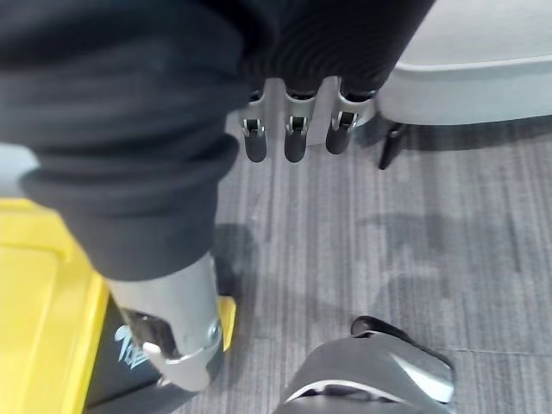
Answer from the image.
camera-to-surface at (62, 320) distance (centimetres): 27.1
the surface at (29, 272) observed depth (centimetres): 30.3
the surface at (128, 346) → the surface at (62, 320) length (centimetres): 7.9
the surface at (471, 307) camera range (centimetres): 49.9
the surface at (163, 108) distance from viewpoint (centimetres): 4.5
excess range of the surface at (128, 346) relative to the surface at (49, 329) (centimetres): 4.3
